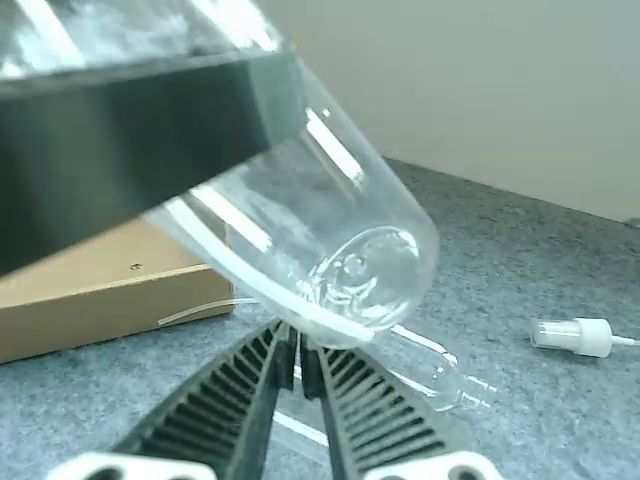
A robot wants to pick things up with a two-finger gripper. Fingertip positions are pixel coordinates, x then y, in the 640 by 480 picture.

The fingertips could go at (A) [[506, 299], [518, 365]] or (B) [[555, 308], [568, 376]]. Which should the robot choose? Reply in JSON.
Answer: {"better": "B", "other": "misses"}

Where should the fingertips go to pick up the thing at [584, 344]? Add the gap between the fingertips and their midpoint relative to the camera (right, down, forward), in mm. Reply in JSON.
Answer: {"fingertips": [[563, 319], [572, 365]], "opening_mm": 40, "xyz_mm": [144, 62, 277]}

